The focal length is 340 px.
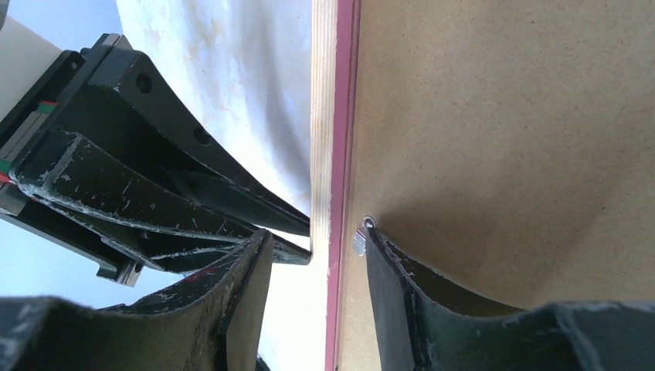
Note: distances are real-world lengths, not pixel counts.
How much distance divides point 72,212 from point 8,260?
539 mm

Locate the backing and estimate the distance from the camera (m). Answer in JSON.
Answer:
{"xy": [503, 117], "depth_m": 0.088}

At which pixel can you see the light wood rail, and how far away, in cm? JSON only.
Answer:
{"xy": [324, 117], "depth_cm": 13.7}

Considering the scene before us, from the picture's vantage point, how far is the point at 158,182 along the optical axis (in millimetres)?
155

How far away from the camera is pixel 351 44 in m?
0.118

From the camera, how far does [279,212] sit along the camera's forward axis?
16.9 centimetres

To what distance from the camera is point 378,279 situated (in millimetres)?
115

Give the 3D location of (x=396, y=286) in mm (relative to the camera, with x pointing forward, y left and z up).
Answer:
(88, -18, -26)

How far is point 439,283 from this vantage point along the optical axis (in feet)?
0.283

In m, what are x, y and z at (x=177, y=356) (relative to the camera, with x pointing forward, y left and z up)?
(0.055, 0.025, -0.028)

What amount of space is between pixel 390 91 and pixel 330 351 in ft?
0.554

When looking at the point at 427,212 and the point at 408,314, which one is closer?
the point at 408,314

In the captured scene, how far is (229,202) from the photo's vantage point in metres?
0.166

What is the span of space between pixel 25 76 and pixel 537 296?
177 millimetres

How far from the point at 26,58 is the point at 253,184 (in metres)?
0.093

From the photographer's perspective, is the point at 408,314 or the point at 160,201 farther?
the point at 160,201

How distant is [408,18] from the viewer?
0.330 ft

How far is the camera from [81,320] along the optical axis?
37 millimetres

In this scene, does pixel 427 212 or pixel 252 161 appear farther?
pixel 252 161

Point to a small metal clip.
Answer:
(361, 240)
